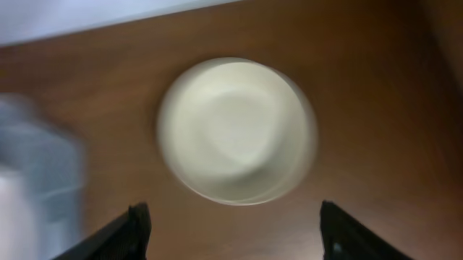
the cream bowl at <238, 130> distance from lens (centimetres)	37.7
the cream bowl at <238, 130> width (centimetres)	26.3
